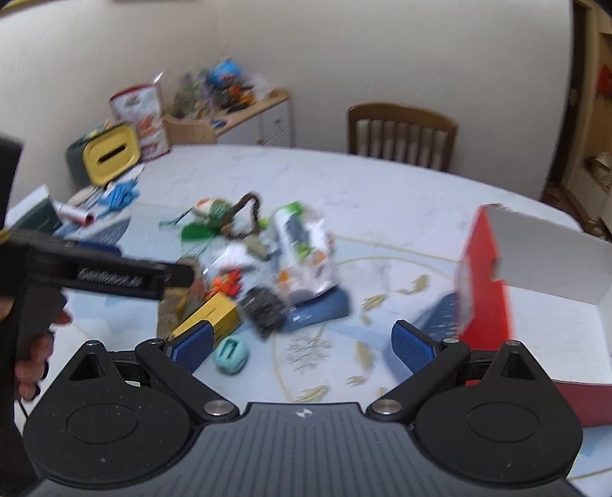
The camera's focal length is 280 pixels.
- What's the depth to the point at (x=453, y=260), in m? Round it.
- 0.36m
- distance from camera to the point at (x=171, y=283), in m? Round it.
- 0.19m
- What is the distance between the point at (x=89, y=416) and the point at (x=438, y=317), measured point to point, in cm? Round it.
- 33cm
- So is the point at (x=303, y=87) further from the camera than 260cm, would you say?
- No
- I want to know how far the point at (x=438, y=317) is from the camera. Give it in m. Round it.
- 0.30m
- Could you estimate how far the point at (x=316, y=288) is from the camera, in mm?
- 314mm
